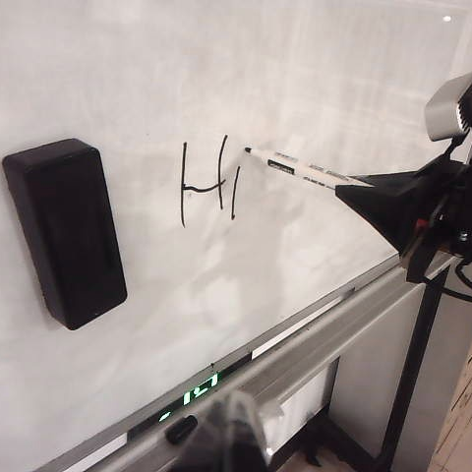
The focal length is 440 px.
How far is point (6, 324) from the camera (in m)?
0.304
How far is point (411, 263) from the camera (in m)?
0.294
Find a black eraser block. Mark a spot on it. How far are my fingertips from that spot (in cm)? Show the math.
Where the fingertips would meet: pixel (225, 416), depth ≈ 9.5 cm
Black eraser block: pixel (56, 179), depth ≈ 26.5 cm
Ahead = object depth − fingertip depth = 26.5 − 9.5 = 17.0 cm
Right of the fingertips ≈ -11.6 cm
Down from the fingertips ≈ -7.2 cm
Distance = √(ahead² + right² + down²) = √(17.0² + (-11.6)² + (-7.2)²) = 21.8 cm
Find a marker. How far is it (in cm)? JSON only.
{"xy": [312, 172], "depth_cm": 39.4}
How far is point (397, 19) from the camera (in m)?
0.545
